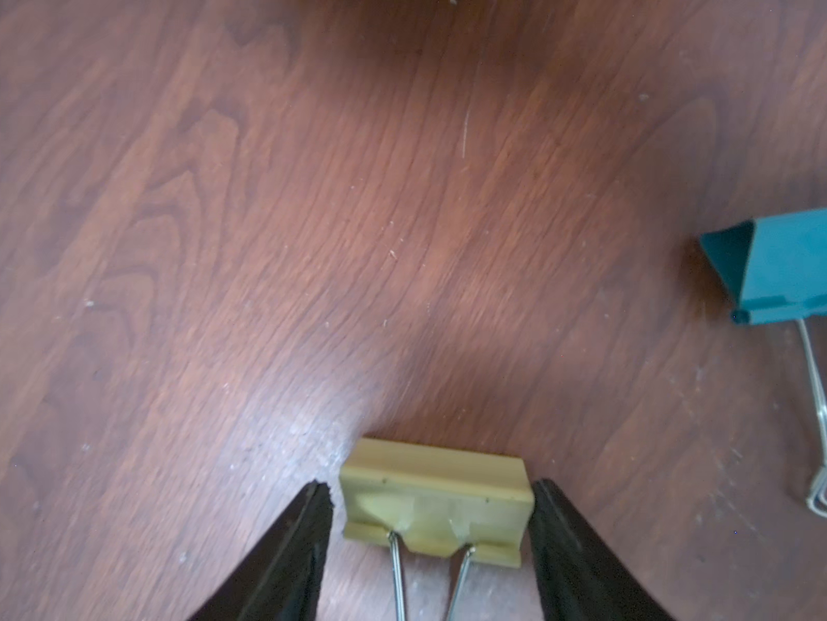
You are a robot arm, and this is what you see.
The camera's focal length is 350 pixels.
**Question:** Seen from my wrist camera, is the teal clip at [821, 268] above or below my line, and how far (mm)?
**Answer:** up: 56 millimeters

**Question:** Looking at the image, how far left or right of the fingertips is the teal clip at [821, 268] (mm)?
**Answer:** right: 98 millimeters

**Question:** From the tips of the fingers, how far forward along the approach axis is the teal clip at [821, 268] (mm)?
**Answer:** approximately 21 millimeters

